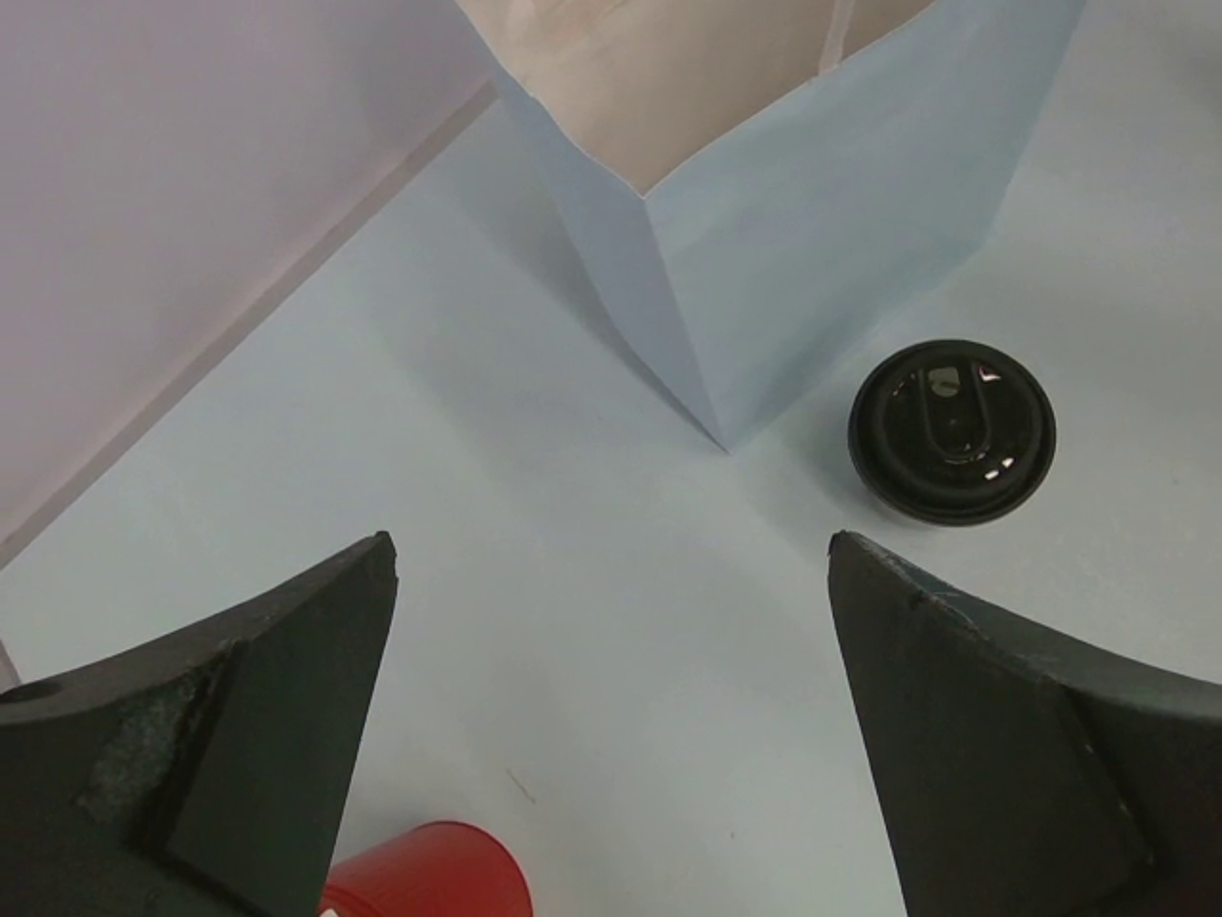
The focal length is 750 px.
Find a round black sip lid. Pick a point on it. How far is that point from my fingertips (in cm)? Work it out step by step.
Where the fingertips would meet: at (608, 553), depth ~ 14.9 cm
Round black sip lid: at (951, 425), depth ~ 33.8 cm
Ahead = object depth - fingertip depth = 33.8 - 14.9 = 18.9 cm
Right of the fingertips ~ 15.4 cm
Down from the fingertips ~ -3.6 cm
Distance = sqrt(ahead**2 + right**2 + down**2) = sqrt(18.9**2 + 15.4**2 + (-3.6)**2) = 24.6 cm
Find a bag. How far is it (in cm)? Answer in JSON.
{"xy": [770, 170], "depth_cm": 24.2}
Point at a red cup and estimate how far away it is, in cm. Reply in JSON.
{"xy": [440, 870], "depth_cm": 37.0}
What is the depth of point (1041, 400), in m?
0.339
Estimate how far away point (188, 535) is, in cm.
53.1
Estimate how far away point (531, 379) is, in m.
0.504
